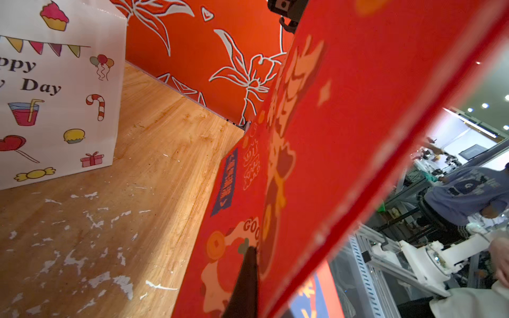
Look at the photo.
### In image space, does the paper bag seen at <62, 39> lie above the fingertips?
Yes

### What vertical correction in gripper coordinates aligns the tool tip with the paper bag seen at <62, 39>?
4.2 inches up

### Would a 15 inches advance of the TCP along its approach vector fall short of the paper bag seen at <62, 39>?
No

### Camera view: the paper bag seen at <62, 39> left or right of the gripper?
Left

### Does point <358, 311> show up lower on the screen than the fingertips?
Yes

